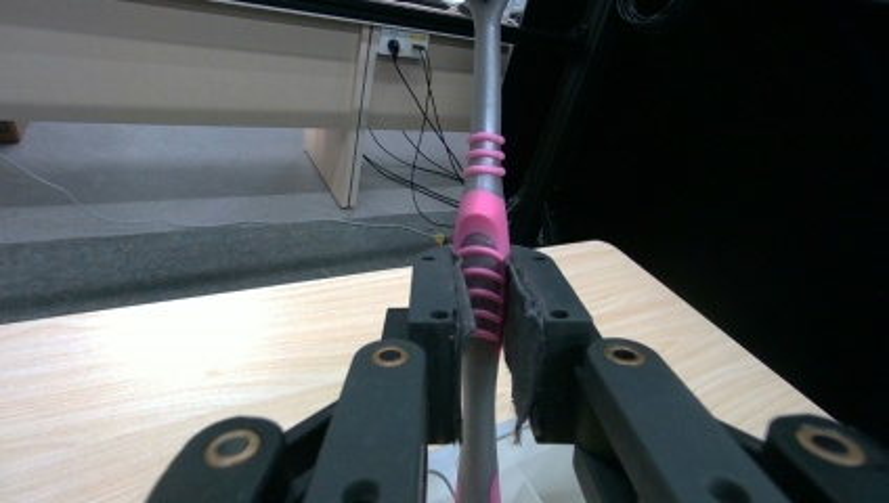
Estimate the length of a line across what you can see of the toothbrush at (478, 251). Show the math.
Actual size ~ 1.2 cm
Edges: (458, 251), (508, 251)
Size in pixels = 508 - 458 = 50 px
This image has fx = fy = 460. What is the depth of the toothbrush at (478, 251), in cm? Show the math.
Depth = focal length * actual size / size in pixels = 460 * 1.2 / 50 = 11.0 cm
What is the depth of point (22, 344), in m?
0.31
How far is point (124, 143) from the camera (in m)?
1.81
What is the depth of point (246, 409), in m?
0.31
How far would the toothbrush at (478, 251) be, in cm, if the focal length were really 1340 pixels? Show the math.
Depth = focal length * actual size / size in pixels = 1340 * 1.2 / 50 = 32.2 cm
